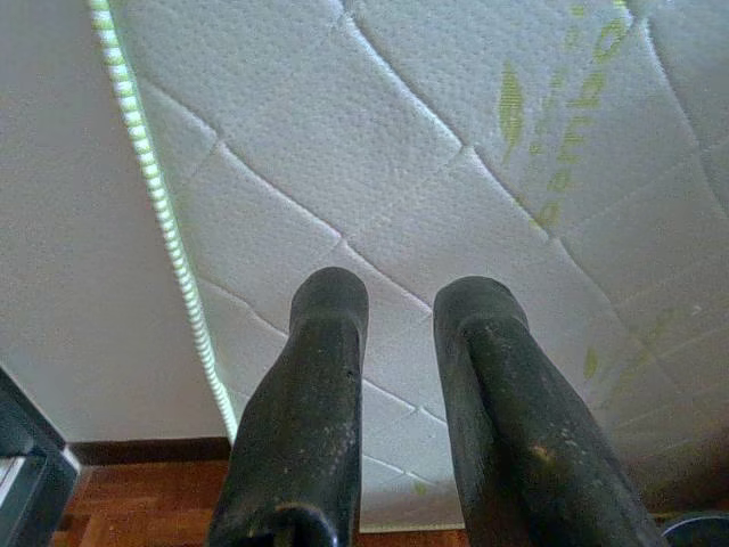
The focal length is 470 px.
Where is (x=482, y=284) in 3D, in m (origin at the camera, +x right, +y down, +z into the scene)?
(0.022, 0.002, 0.087)

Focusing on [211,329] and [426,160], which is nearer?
[426,160]

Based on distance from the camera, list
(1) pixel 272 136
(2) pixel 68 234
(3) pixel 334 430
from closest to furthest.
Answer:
(3) pixel 334 430
(1) pixel 272 136
(2) pixel 68 234

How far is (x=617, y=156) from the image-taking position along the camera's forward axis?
0.278 metres

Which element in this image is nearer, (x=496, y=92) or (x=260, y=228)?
(x=496, y=92)

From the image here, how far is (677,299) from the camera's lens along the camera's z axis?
0.377 meters

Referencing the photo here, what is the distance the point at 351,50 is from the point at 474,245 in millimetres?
153

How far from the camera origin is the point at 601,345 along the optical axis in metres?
0.414

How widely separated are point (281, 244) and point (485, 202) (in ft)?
0.450

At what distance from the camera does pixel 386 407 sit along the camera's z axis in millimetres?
459

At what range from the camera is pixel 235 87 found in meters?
0.237

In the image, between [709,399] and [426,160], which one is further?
[709,399]

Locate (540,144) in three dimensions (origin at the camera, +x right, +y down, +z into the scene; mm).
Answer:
(102, -76, 268)

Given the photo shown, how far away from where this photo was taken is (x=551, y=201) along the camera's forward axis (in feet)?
0.975

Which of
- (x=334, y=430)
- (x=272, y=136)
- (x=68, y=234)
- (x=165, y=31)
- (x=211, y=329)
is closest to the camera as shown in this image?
(x=334, y=430)

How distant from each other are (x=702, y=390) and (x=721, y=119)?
33.9 cm

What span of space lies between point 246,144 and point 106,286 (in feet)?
1.122

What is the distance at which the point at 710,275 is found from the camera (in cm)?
35.9

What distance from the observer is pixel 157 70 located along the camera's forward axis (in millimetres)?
230

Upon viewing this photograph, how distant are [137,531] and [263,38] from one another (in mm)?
811

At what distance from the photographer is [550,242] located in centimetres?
32.2

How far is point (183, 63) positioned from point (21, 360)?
56.5 centimetres

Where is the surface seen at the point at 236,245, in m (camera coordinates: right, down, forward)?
(-0.087, -0.018, 0.308)
